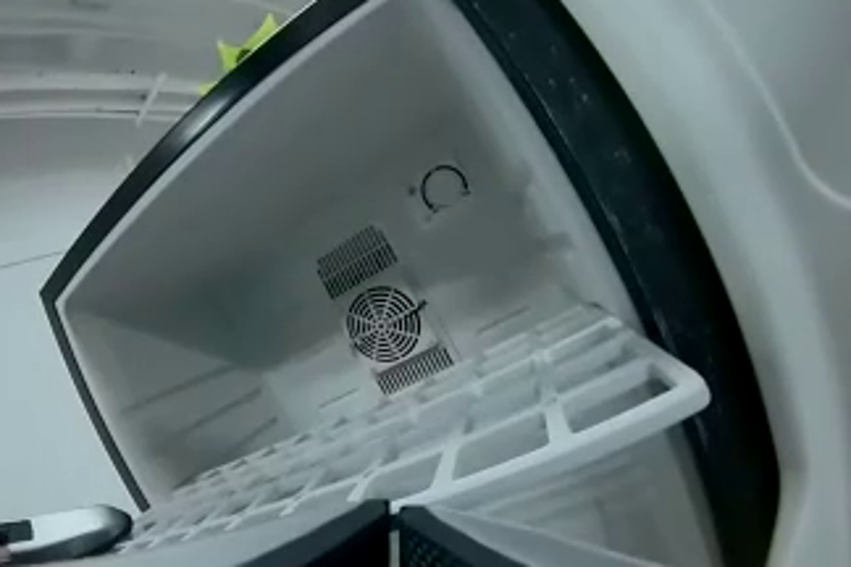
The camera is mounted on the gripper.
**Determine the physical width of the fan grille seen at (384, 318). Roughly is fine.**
I'd estimate 8 centimetres.

